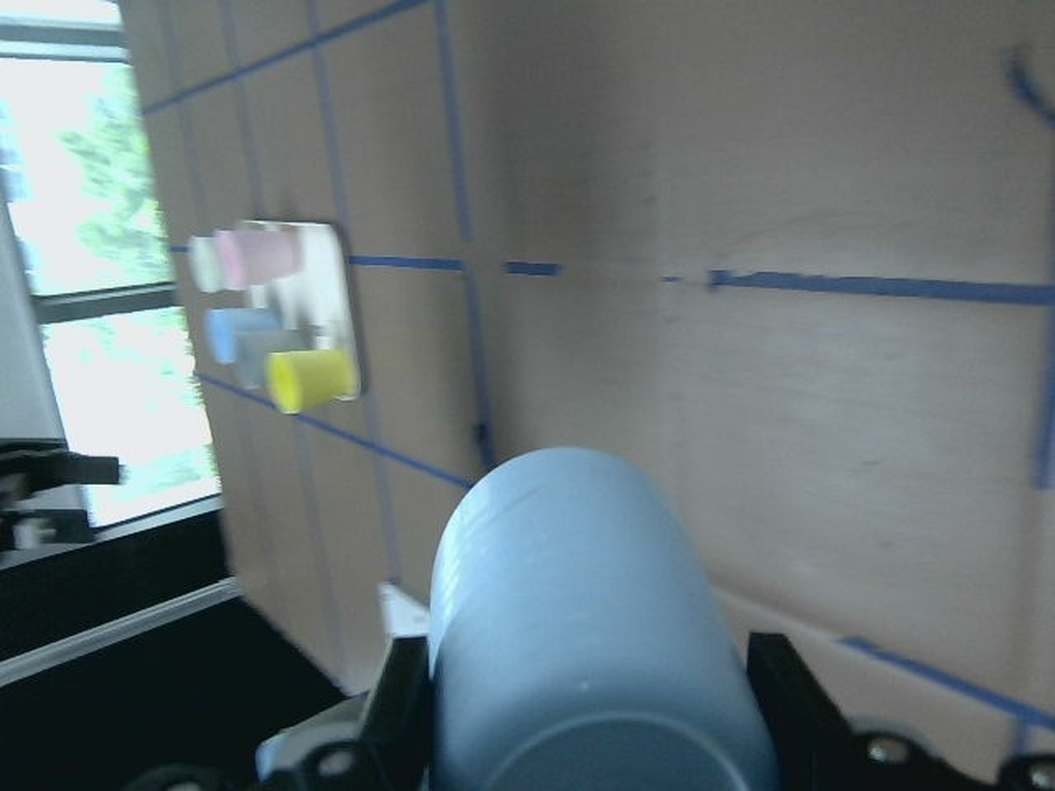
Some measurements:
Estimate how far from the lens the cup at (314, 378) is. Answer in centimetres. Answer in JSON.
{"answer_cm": 91.8}

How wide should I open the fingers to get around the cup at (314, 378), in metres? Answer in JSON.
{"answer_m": 0.064}

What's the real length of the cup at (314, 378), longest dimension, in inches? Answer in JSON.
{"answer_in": 4.3}

